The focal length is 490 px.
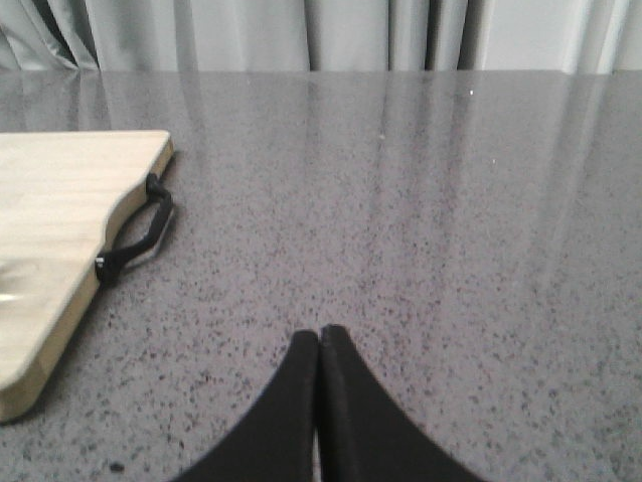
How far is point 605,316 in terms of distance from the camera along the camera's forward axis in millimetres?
233

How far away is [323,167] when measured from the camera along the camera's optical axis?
0.392 m

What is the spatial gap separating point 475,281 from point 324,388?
18.5cm

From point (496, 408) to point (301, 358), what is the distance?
0.399ft

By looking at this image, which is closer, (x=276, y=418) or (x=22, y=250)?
(x=276, y=418)

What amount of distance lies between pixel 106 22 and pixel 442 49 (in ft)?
1.492

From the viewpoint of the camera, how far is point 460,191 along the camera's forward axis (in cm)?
35.2

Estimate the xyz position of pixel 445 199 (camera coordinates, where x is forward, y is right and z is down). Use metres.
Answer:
(0.341, 0.086, -0.029)

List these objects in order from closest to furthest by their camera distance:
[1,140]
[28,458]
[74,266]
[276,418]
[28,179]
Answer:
[276,418], [28,458], [74,266], [28,179], [1,140]

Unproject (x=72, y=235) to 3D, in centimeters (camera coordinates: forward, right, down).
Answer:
(26.1, -13.0, -0.3)

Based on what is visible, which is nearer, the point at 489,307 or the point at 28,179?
the point at 489,307

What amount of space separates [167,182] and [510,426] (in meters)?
0.282

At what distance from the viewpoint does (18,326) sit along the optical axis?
19.8 centimetres

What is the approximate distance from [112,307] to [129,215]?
0.090 metres

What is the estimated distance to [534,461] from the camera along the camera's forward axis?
0.169m

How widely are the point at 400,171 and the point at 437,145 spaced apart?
0.072m

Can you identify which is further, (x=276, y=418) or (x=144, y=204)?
(x=144, y=204)

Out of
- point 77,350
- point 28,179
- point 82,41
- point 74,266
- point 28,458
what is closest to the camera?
point 28,458

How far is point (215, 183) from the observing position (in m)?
0.365

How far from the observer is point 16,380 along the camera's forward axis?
0.575 feet

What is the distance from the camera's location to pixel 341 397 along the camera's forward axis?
8.4cm

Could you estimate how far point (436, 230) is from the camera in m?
0.304

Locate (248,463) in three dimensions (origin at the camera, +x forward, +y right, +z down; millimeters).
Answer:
(66, -10, 29)
